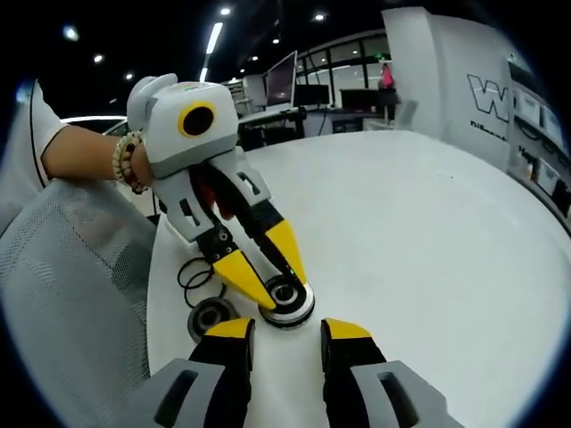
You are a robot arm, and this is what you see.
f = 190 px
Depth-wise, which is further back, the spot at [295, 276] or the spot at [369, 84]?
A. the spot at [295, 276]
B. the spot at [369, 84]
B
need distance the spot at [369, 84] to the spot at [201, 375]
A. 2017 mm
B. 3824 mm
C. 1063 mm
B
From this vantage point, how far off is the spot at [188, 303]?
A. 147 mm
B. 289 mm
A
